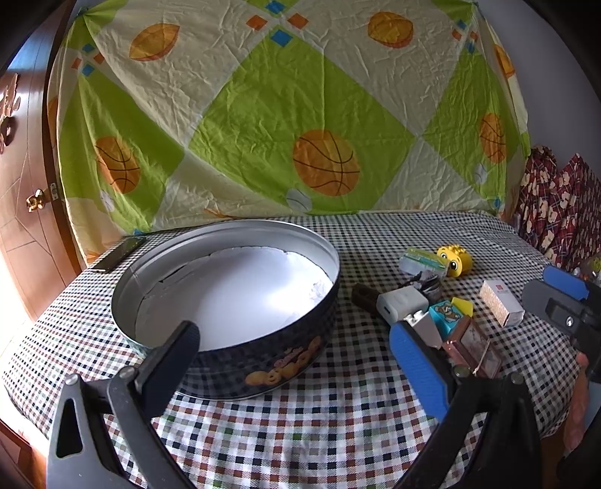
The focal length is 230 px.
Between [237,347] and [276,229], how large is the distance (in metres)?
0.234

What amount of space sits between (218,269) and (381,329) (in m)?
0.251

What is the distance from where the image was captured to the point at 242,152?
0.456 metres

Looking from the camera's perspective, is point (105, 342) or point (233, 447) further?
point (105, 342)

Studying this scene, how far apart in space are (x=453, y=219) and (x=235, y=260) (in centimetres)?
55.8

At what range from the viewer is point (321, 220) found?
52.7cm

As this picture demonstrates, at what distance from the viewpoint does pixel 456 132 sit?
43.6 cm

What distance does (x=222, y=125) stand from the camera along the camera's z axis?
414 millimetres

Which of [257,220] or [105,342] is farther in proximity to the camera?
[257,220]

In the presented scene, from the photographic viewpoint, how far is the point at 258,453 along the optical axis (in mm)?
123

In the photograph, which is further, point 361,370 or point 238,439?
point 361,370

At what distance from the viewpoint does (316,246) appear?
313mm

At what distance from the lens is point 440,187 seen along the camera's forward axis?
519 millimetres

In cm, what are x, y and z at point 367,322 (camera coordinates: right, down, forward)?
(8.4, 7.4, 24.4)

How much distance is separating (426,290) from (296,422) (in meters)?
0.204

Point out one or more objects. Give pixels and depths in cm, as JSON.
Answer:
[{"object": "round empty biscuit tin", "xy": [225, 301], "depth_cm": 28.4}]

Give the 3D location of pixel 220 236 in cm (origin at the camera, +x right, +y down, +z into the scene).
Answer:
(-12.1, -3.5, 36.7)

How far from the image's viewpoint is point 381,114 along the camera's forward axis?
424mm
